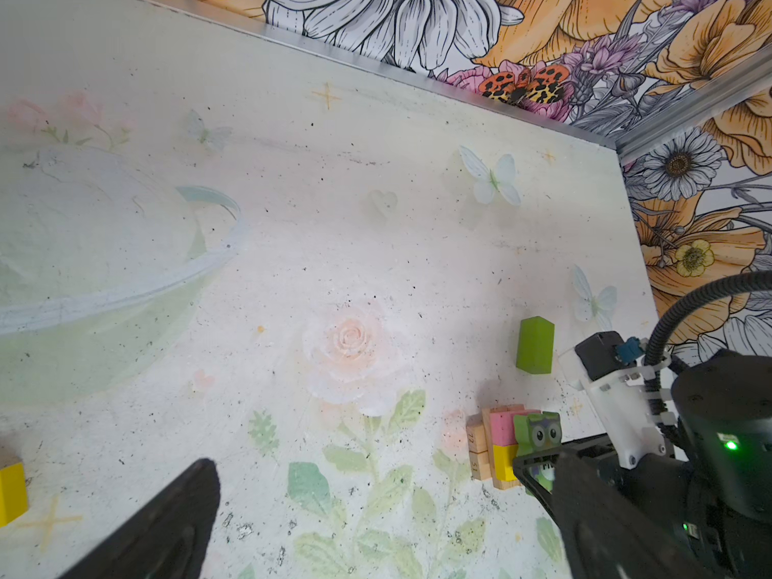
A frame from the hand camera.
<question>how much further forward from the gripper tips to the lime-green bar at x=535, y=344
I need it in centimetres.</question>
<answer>About 28.3 centimetres, forward only.</answer>
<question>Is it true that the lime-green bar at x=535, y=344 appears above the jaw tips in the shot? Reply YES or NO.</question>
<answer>YES.</answer>
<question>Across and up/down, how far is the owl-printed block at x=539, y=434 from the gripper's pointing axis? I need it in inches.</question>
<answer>It's 6.0 inches right and 7.6 inches down.</answer>
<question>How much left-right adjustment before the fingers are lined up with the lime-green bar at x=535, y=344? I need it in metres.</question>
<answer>About 0.184 metres right.</answer>
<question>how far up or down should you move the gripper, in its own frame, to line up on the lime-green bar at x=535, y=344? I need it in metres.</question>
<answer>It's 0.165 metres down.</answer>
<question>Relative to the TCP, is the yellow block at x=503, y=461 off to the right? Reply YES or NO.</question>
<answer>YES.</answer>
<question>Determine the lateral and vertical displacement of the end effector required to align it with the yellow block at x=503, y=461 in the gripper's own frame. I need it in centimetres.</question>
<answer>Shift 11.8 centimetres right and 21.7 centimetres down.</answer>
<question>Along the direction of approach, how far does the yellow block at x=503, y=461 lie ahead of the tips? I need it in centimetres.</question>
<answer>17.2 centimetres along the approach axis.</answer>
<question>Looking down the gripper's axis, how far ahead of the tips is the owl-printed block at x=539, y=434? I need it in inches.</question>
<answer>7.1 inches or so.</answer>
